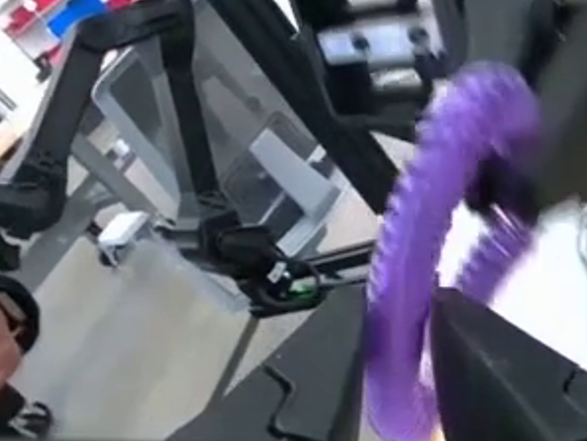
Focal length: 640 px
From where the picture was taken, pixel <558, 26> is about 145 mm away.
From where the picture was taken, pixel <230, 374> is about 2321 mm away.
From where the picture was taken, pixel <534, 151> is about 105 mm away.
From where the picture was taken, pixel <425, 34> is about 192 mm away.
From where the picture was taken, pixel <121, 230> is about 1742 mm away.
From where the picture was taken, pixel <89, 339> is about 3344 mm away.
